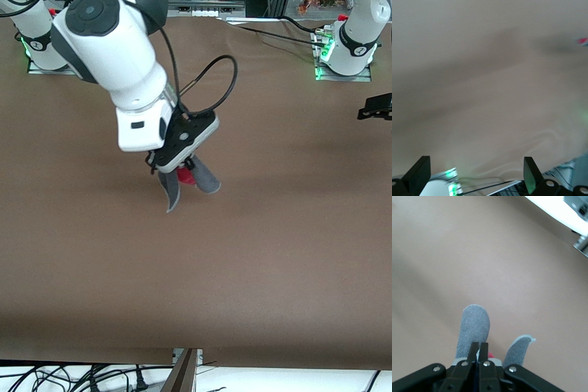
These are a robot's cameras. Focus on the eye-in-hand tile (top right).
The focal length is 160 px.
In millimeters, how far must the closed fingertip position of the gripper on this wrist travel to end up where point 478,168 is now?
625

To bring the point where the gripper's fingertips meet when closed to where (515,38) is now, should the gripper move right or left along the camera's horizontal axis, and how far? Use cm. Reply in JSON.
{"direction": "right", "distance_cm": 10.2}

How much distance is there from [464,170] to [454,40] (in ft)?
1.780

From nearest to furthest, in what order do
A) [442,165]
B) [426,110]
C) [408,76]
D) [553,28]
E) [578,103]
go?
[408,76], [426,110], [553,28], [442,165], [578,103]

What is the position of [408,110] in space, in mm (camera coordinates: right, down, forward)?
(-264, 40, 509)

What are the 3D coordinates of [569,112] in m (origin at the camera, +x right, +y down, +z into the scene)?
(0.412, 0.075, 0.817)

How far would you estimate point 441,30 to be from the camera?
0.457m

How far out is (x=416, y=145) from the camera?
1.856 ft

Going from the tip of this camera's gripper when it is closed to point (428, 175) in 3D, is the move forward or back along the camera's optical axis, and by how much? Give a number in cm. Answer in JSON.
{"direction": "back", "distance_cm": 2.0}

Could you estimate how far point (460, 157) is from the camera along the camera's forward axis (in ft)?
2.174

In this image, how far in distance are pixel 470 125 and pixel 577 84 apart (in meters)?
0.544

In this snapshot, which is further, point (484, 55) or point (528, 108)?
point (528, 108)

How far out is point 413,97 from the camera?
49.8 cm

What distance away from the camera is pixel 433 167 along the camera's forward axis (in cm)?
63.1

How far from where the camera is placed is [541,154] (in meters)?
0.866

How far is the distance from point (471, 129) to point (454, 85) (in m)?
0.197

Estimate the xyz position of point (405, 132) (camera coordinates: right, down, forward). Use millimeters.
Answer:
(-287, 116, 533)

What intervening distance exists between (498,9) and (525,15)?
10.1 centimetres

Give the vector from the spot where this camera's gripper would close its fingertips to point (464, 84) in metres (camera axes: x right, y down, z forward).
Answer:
(-0.077, -0.111, 0.382)

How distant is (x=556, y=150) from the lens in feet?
2.976

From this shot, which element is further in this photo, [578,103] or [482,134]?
[578,103]

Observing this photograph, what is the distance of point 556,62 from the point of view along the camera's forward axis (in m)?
0.659

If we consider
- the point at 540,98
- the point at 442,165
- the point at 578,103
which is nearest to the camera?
the point at 442,165

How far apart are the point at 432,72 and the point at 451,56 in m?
0.079

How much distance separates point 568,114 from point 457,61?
63.6 centimetres

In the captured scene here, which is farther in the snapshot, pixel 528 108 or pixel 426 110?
pixel 528 108

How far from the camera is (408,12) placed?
41.2 centimetres
